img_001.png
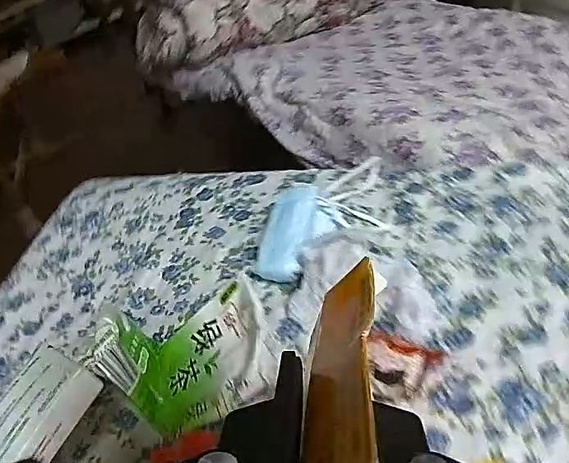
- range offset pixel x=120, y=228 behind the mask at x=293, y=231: 9.2 cm
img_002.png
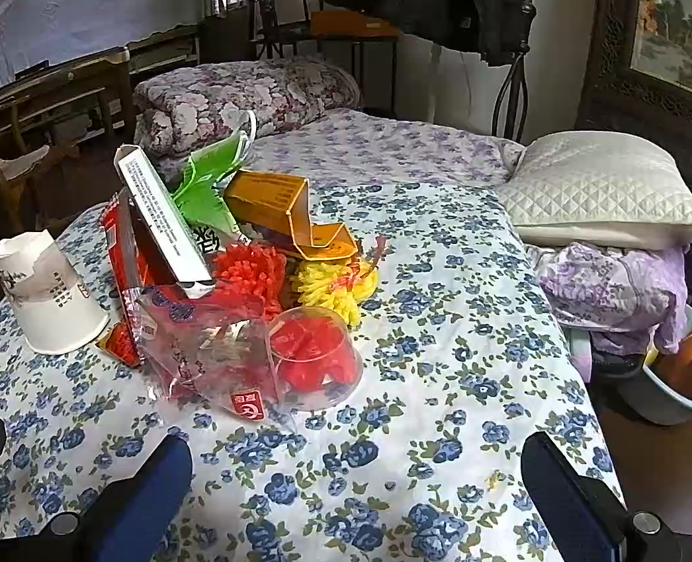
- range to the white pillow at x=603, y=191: 48.0 cm
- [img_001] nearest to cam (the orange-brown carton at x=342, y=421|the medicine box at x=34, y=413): The orange-brown carton
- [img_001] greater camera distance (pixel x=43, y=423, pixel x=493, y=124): Pixel x=493, y=124
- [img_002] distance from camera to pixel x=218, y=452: 18.1 cm
